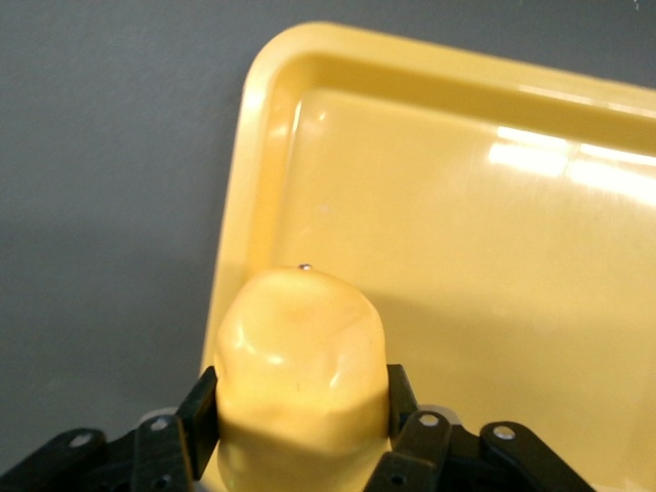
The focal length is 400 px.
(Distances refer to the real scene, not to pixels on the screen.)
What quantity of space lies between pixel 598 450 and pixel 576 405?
0.034m

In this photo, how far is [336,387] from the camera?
12.6 cm

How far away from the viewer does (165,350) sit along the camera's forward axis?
24.3 centimetres

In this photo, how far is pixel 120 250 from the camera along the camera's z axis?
23.5cm

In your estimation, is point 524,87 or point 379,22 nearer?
point 524,87

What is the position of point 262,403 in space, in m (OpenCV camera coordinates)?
(-0.022, 0.049, 0.127)

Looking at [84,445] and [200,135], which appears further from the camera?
[200,135]

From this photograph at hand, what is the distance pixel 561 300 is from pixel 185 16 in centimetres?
27.3

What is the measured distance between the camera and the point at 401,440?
0.341ft

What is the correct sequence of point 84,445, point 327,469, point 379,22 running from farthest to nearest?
point 379,22, point 327,469, point 84,445

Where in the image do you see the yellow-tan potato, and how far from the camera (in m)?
[297, 344], 0.130 m

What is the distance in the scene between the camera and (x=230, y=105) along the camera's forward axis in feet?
0.738

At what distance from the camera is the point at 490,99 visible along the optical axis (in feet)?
0.687

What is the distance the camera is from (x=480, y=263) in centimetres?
23.4

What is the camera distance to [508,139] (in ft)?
0.742

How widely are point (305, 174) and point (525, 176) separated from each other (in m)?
0.127

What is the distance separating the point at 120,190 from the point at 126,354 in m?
0.100

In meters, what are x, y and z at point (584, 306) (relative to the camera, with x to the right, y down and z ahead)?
(0.154, 0.034, 0.239)
